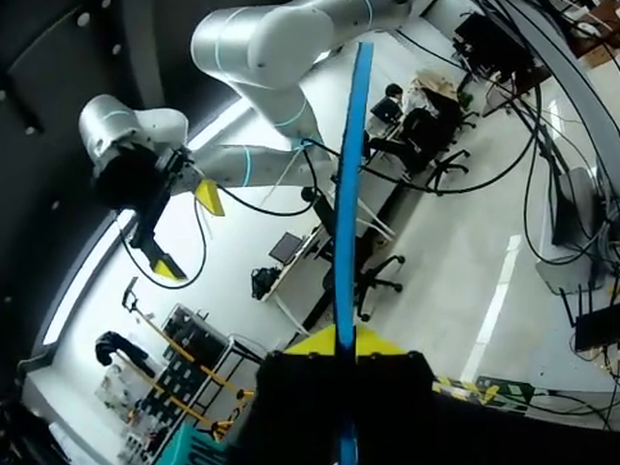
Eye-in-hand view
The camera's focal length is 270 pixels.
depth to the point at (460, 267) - 156.3 cm
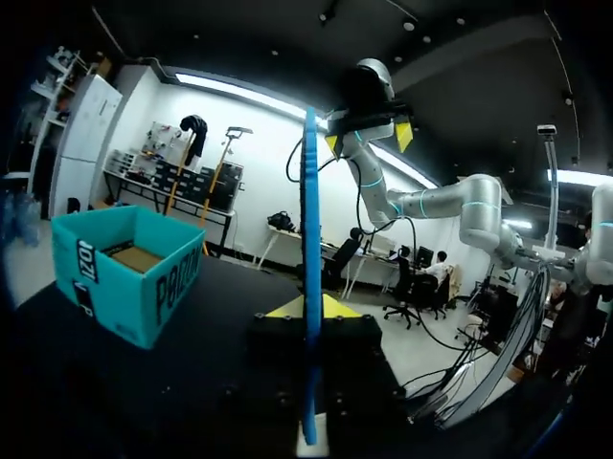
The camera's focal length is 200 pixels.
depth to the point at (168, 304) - 31.0 cm
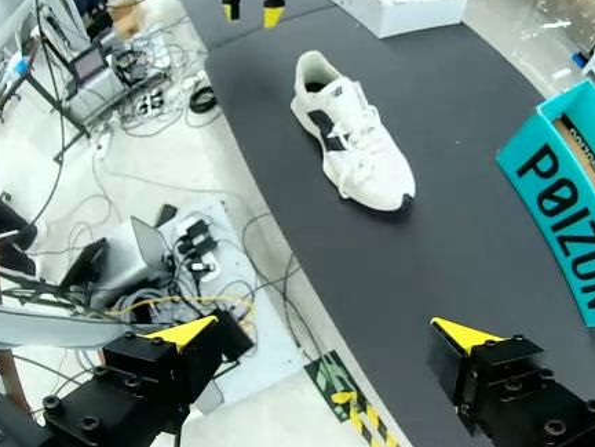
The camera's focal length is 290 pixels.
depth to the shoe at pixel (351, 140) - 40.5 cm
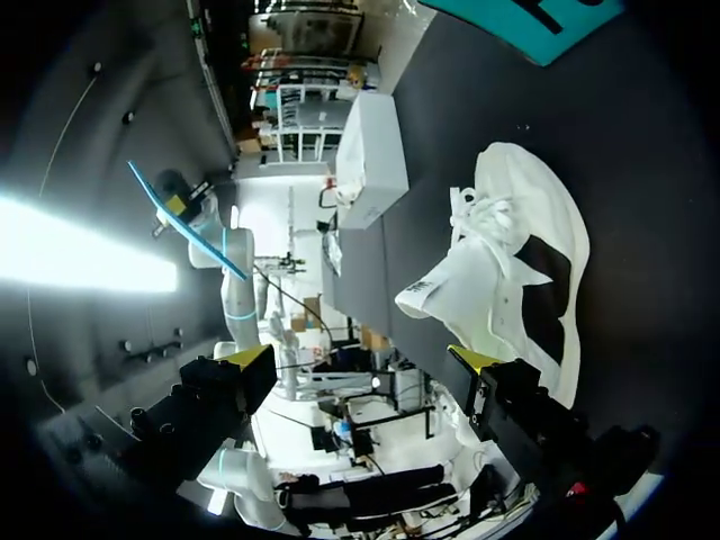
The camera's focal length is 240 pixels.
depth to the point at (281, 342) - 162.1 cm
